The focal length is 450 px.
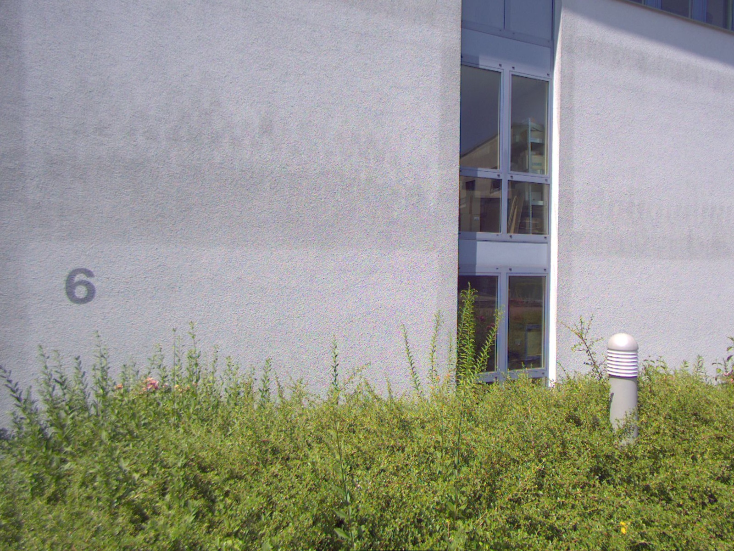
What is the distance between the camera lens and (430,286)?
678 cm

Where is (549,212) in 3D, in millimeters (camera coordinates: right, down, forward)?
(3142, -1045, 7573)

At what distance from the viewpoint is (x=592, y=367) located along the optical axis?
7772 millimetres

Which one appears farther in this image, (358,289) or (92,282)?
(358,289)

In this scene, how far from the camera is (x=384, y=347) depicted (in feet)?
21.7

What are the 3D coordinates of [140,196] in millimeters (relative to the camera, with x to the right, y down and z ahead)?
(-2674, -904, 5580)

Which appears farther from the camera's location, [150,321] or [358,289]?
[358,289]

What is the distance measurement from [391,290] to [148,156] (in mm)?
3491

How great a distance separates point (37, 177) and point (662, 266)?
9.76 meters

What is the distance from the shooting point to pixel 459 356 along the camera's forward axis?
9.69 metres

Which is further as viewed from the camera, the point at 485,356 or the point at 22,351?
the point at 485,356

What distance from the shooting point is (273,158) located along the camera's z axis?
237 inches

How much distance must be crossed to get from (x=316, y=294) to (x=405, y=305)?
1.32 meters

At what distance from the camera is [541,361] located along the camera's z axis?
24.9 ft

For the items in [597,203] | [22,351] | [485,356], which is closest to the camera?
[22,351]

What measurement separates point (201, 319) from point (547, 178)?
231 inches

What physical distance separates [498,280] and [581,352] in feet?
6.68

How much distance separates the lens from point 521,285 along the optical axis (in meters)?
8.41

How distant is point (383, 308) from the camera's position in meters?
6.58

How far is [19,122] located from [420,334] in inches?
213

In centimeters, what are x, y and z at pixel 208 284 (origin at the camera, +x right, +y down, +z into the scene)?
(-198, 11, 585)

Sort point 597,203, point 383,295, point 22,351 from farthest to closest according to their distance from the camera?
1. point 597,203
2. point 383,295
3. point 22,351

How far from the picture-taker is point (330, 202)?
20.7 feet
